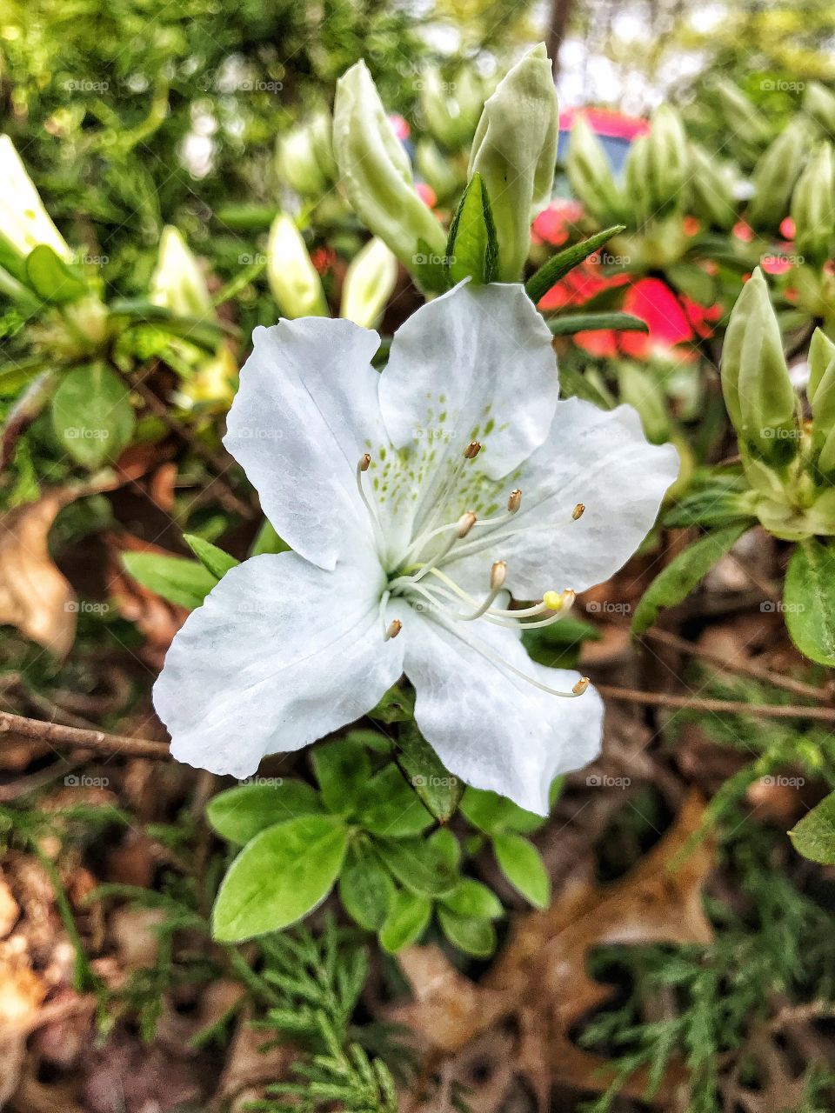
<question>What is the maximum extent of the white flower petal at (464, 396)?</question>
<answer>1.5 in</answer>
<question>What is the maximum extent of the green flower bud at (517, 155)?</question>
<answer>1.2 in</answer>
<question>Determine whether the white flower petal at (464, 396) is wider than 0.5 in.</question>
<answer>yes</answer>
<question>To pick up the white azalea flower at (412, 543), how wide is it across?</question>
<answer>2.9 in</answer>
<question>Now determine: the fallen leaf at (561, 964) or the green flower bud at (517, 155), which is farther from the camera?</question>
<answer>the fallen leaf</answer>
